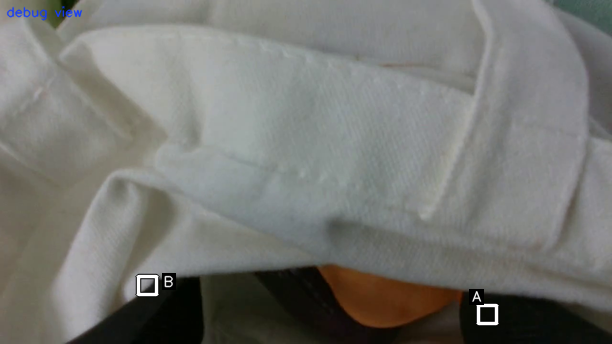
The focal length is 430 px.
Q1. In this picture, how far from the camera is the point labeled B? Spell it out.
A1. One hundred seven millimetres.

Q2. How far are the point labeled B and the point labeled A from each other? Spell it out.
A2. Eighty-two millimetres.

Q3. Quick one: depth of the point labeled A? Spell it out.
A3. One hundred one millimetres.

